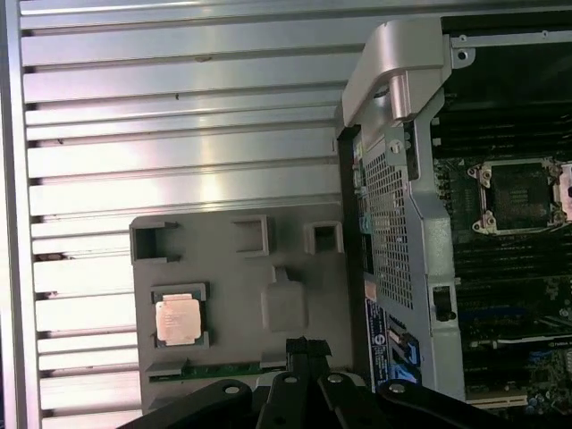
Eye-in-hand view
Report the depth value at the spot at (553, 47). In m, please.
0.220 m
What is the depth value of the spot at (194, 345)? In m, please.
0.344 m
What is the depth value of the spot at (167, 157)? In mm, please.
368 mm
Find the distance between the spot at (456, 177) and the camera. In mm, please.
351 mm
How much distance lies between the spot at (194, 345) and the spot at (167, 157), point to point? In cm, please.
19.2 cm
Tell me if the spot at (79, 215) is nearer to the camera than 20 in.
Yes
